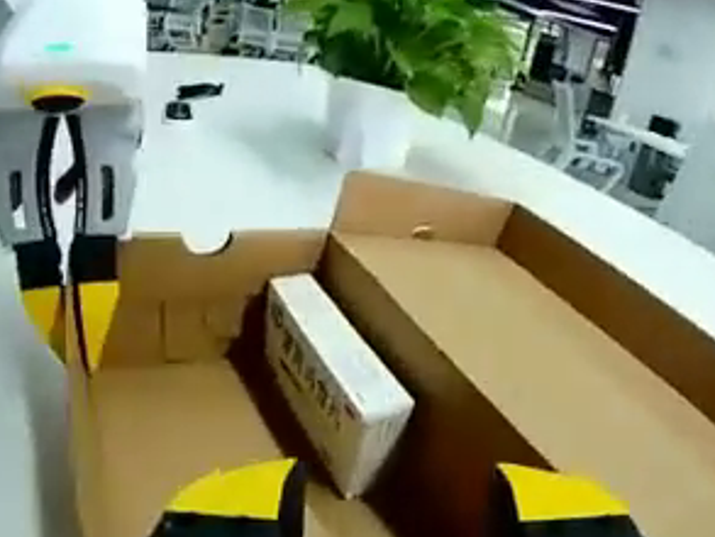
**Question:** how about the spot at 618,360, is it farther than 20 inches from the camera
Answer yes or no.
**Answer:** no

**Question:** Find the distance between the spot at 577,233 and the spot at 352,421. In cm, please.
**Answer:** roughly 59.3 centimeters

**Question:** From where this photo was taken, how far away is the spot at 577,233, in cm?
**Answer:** roughly 71.0 centimeters

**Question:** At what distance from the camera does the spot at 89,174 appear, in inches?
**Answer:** roughly 8.5 inches

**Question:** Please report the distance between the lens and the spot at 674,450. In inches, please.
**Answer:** roughly 7.9 inches

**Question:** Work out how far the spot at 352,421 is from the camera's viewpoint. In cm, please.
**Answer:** roughly 22.8 centimeters

